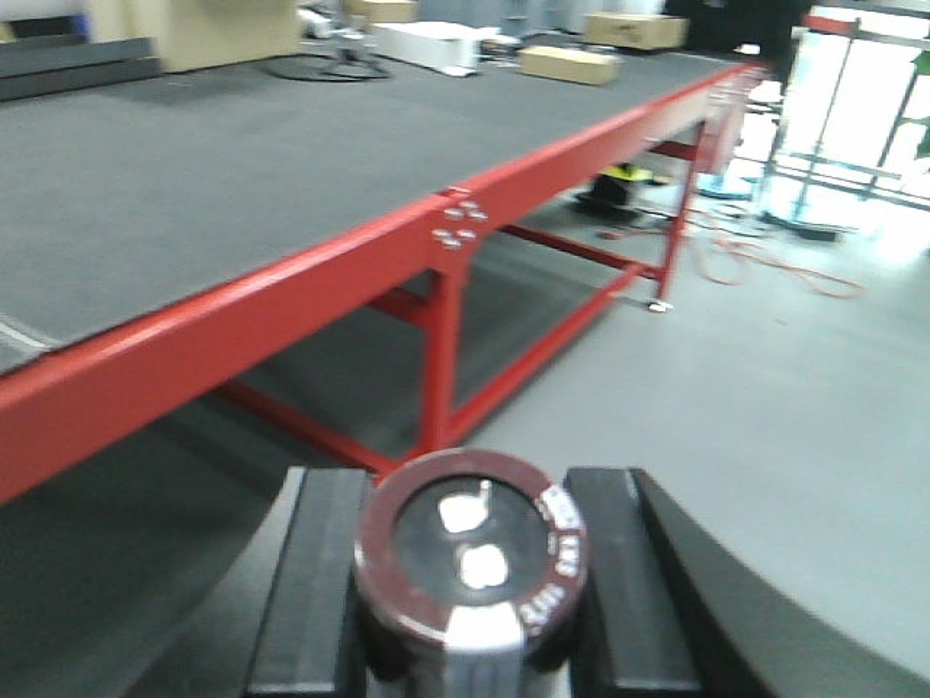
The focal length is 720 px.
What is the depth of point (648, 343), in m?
2.300
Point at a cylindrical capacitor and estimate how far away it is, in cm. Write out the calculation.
Position in the image: (472, 544)
Edges: (355, 573), (586, 573)
Size in pixels = 586 - 355 = 231 px
Physical size ≈ 2.9 cm
Depth = focal length · physical size / size in pixels = 720 · 2.9 / 231 = 9.0 cm
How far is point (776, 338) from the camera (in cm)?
237.9
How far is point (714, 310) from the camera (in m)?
2.525
